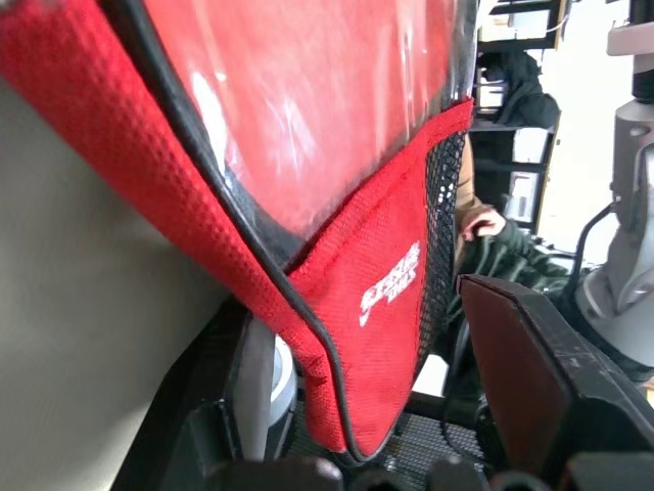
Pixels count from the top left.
Operator: From where the camera sits, does point (107, 456) lie nearer than point (190, 372)?
Robot: no
Operator: How far away does point (228, 312) sit from the point where this was shot?
Robot: 3.0 inches
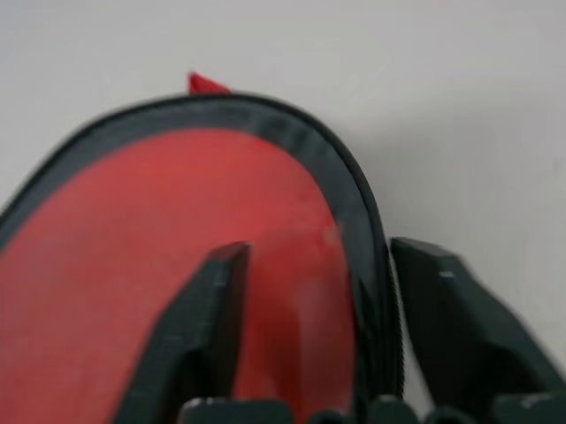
Operator: From where the camera sits, does point (378, 290) lie nearer than point (472, 306)?
Robot: no
Operator: How far away does point (173, 100) sit from the point where this was shot?
Robot: 6.5 inches
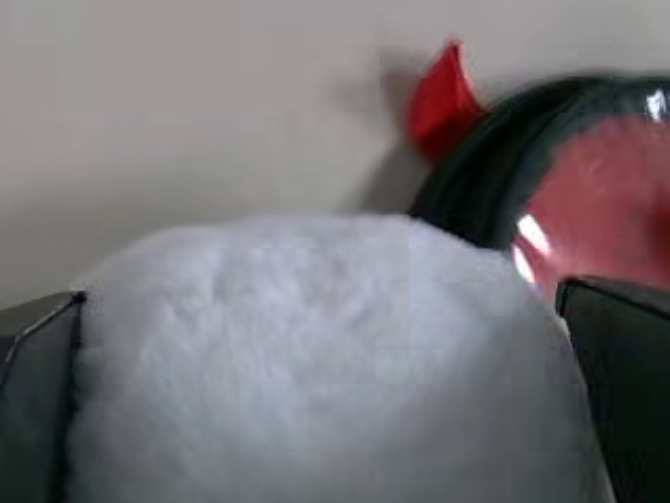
Operator: How far away does point (191, 400) sit from the point where this was shot?
Robot: 3.3 inches
